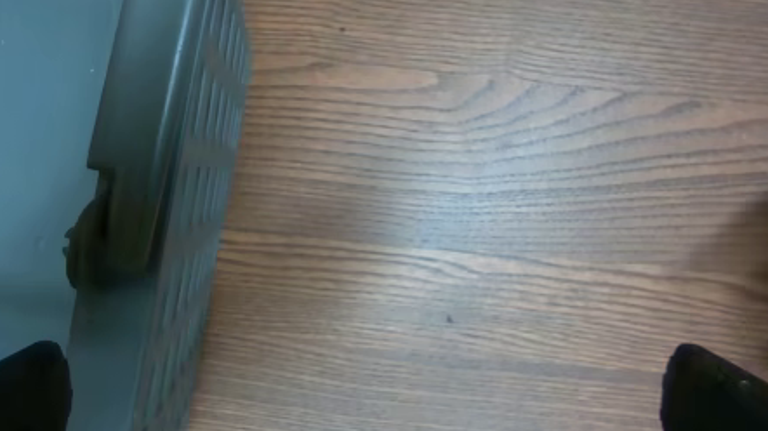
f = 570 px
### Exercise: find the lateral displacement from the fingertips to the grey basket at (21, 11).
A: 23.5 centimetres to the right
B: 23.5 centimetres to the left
B: 23.5 centimetres to the left

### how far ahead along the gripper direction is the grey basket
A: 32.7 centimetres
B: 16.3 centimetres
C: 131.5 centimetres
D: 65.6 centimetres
A: 32.7 centimetres

